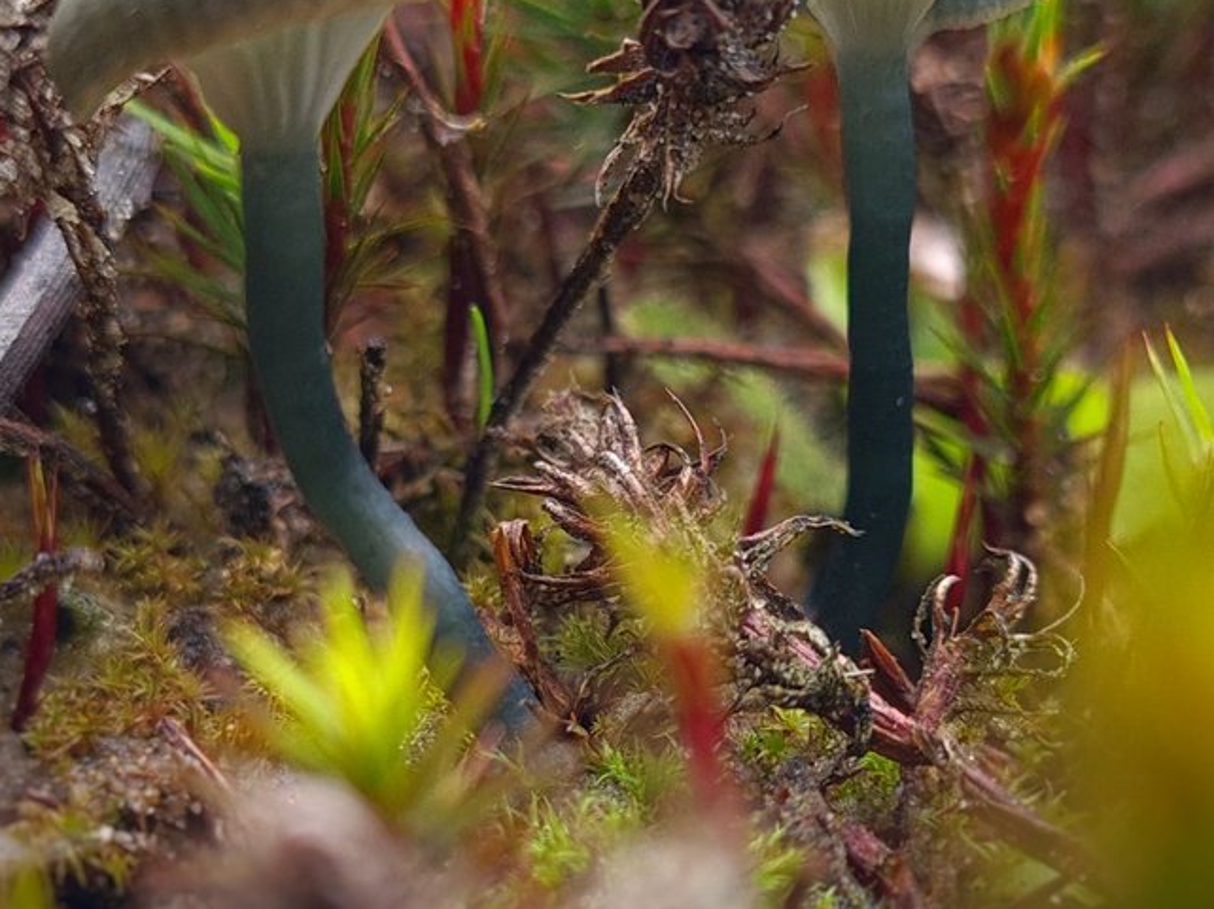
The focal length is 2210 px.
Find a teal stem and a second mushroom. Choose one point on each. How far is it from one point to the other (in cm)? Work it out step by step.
Teal stem: pixel (874, 343), depth ~ 9.0 cm
Second mushroom: pixel (876, 16), depth ~ 9.0 cm
Difference across the image ~ 1.3 cm
Depth difference = 9.0 - 9.0 = 0.0 cm
Total distance = sqrt(difference across the image**2 + depth difference**2) = sqrt(1.3**2 + 0.0**2) = 1.3 cm
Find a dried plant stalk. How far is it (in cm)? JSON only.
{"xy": [681, 6], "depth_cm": 7.4}
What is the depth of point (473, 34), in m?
0.091
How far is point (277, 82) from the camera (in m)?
0.078
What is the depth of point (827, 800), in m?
0.075
